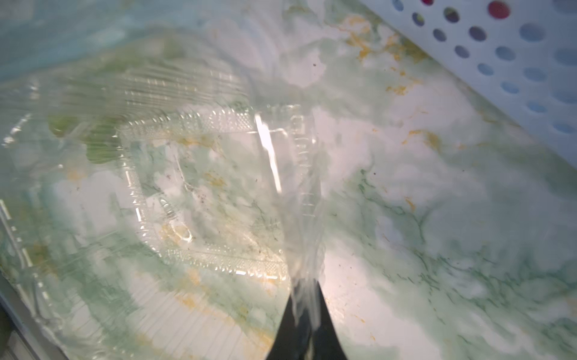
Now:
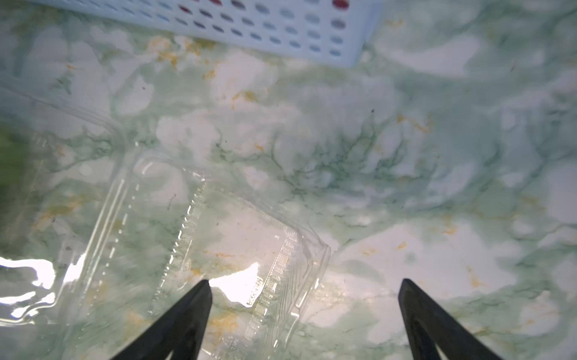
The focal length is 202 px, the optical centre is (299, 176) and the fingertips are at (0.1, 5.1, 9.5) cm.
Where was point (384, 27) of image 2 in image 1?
out of view
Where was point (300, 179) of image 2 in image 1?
[439, 269]
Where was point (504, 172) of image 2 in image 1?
out of view
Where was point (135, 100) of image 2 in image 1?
[298, 72]
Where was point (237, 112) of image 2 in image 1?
[406, 149]
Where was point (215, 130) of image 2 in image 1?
[368, 154]
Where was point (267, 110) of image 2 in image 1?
[444, 169]
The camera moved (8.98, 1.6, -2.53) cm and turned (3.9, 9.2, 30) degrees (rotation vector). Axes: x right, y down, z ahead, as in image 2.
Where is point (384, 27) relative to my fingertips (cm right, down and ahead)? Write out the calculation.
Same point in image 1: out of view, so can't triangulate
Depth: about 16.5 cm
Right of the camera: about 6.9 cm
Down from the camera: about -11.4 cm
From the fingertips = (right, down, depth) - fingertips = (6.9, -11.4, 16.5) - (0.1, 5.1, 9.5) = (6.8, -16.5, 7.0) cm
Between the fingers? no
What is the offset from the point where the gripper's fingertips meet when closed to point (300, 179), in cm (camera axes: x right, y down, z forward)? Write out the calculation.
Same point in image 1: (439, 269)
Lens distortion: small
With the camera's turn undone = (439, 269) rotated by (-3.9, -9.2, -30) degrees = (426, 206)
Shift in x = 426 - 300 = 126 px
Pixels from centre = 426 - 299 = 127 px
Depth = (focal length * move right - pixels from centre * move ahead) / shift = (202 * 8.98 - 127 * (-2.53)) / 126 = (1813.96 - (-321.31)) / 126 = 2135.27 / 126 = 16.9 cm
Right of the camera = (x - centre x) * depth / focal length = (300 - 299) * 16.9 / 202 = 0.1 cm
Down from the camera = (y - centre y) * depth / focal length = (179 - 176) * 16.9 / 202 = 0.3 cm
From the fingertips = (right, down, depth) - fingertips = (0.1, 0.3, 16.9) - (0.1, 5.1, 9.5) = (0.0, -4.8, 7.4) cm
Between the fingers? no
